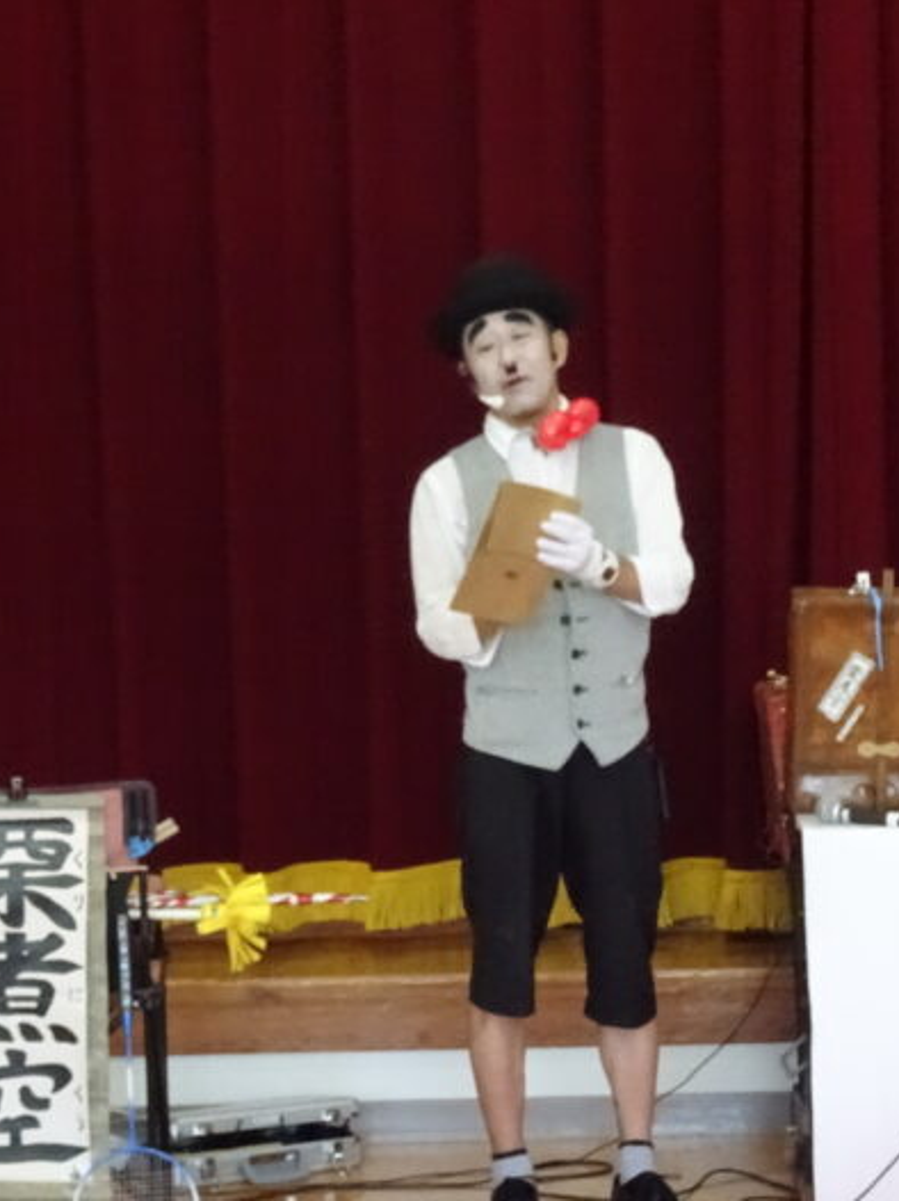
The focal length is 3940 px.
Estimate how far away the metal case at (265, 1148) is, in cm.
767.0
